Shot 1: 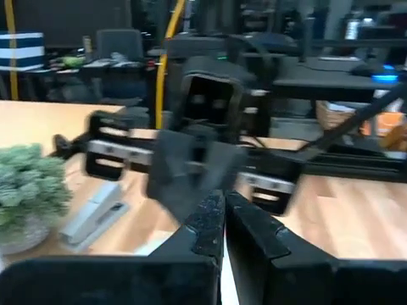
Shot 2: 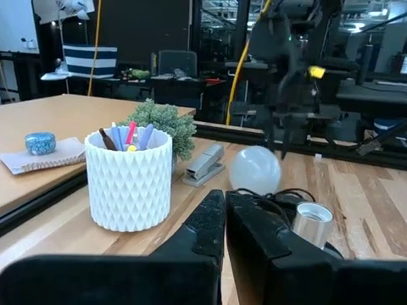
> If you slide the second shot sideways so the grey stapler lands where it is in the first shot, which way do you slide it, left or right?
left
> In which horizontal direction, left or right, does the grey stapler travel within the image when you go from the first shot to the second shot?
right
